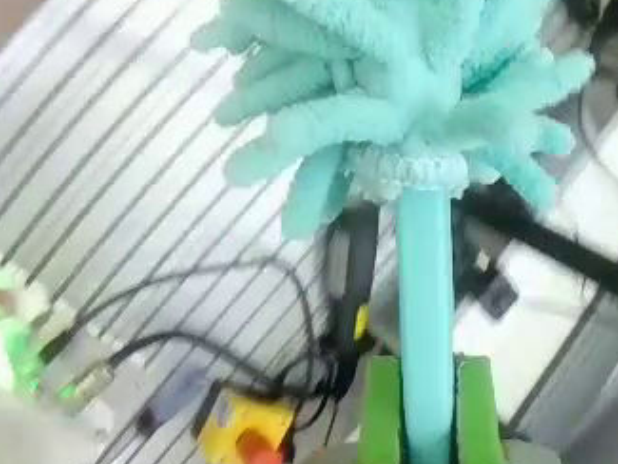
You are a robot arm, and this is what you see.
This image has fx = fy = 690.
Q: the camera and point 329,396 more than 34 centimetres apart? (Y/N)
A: Y.
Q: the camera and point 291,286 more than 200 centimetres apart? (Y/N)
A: N.
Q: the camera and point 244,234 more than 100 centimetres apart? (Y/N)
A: N.
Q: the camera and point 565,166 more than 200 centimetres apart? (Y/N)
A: N.
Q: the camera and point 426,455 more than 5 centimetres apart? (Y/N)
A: Y.
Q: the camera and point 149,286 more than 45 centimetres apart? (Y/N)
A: Y.
